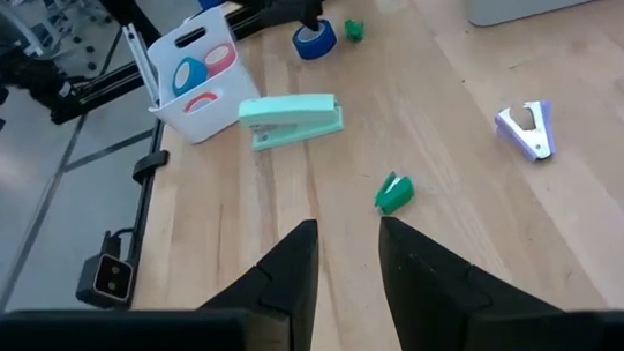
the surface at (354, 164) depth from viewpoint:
40 centimeters
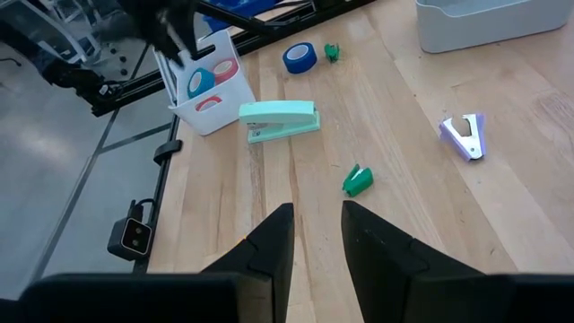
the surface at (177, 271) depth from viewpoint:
38 centimeters
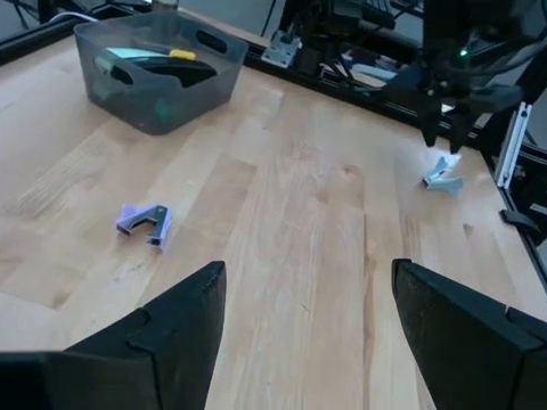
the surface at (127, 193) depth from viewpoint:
36 centimeters
